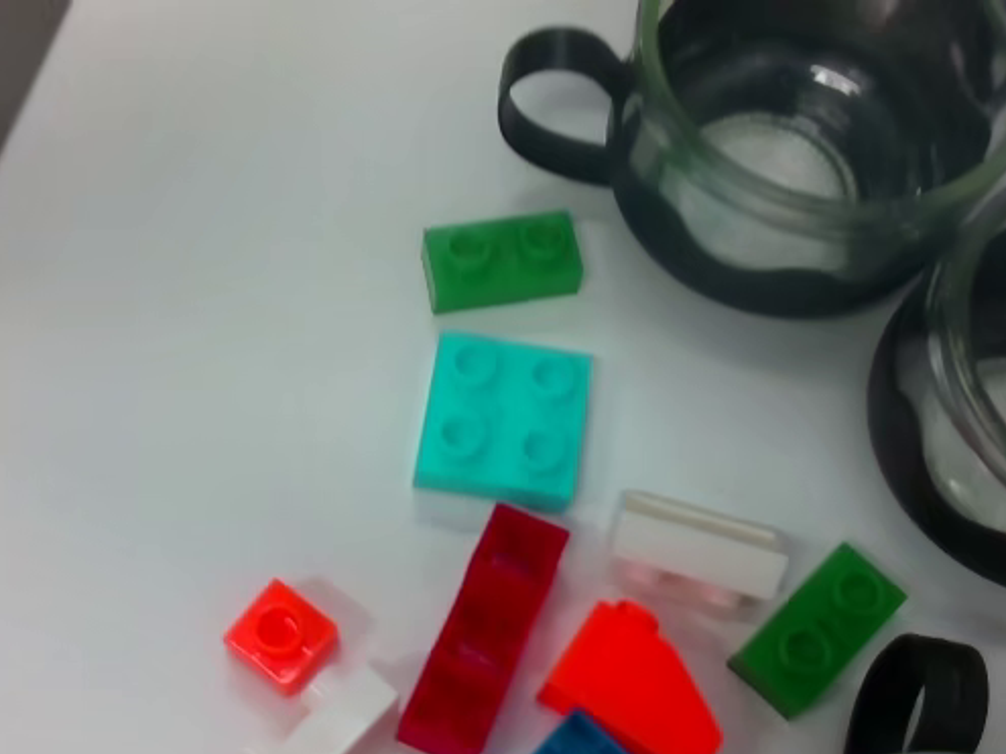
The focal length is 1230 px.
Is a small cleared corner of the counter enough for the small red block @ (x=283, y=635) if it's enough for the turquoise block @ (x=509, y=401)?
Yes.
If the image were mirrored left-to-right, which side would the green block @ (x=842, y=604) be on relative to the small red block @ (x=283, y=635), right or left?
Left.
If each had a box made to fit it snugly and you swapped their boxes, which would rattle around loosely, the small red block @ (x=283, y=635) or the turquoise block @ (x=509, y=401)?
The small red block.
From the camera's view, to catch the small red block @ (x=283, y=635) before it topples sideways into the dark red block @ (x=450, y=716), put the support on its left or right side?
Right.
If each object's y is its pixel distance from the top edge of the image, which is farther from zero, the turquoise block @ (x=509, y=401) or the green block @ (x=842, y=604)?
The green block.
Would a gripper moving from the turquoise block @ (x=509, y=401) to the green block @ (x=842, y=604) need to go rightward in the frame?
Yes.
